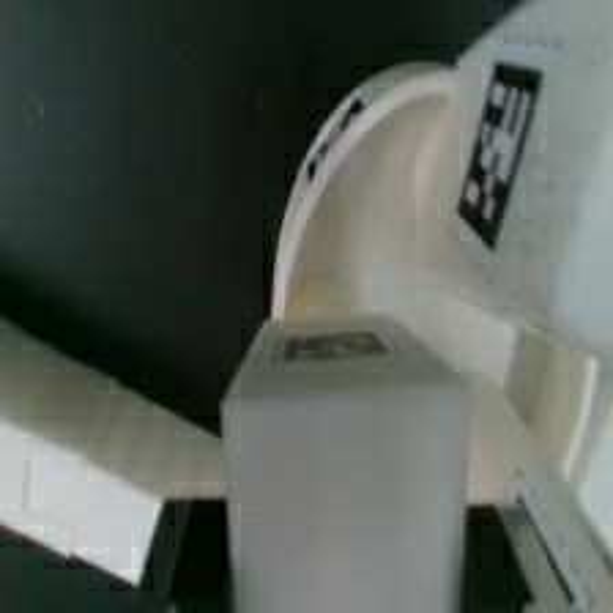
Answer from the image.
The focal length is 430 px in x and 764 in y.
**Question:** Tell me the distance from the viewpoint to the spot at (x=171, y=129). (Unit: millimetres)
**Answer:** 145 mm

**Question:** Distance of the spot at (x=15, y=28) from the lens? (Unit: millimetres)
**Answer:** 137 mm

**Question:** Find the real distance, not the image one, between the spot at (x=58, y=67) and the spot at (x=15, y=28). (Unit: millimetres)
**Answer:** 14 mm

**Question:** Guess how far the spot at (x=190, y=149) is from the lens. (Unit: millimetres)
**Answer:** 146 mm

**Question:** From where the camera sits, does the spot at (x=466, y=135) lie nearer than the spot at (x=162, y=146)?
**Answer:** yes

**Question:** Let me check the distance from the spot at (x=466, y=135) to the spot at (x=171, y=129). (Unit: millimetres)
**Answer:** 94 mm

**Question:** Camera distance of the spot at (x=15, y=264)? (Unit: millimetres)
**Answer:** 151 mm

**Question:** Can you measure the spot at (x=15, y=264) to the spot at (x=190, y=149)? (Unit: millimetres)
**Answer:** 66 mm

